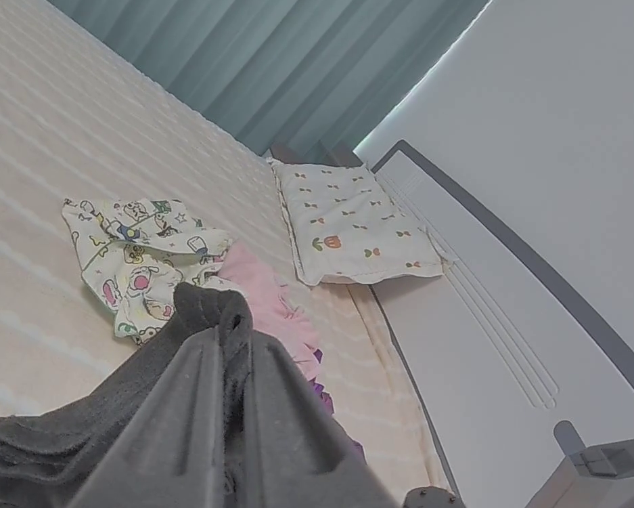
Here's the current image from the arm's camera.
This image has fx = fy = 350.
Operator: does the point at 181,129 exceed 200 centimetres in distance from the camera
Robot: Nope.
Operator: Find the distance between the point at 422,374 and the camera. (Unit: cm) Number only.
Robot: 92.6
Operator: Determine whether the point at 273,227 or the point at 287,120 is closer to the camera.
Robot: point at 273,227
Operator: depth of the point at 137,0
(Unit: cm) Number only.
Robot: 112.6
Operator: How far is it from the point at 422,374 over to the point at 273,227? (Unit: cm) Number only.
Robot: 55.7
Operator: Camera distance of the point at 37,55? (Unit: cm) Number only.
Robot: 57.7
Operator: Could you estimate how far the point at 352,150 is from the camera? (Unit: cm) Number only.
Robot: 173.3
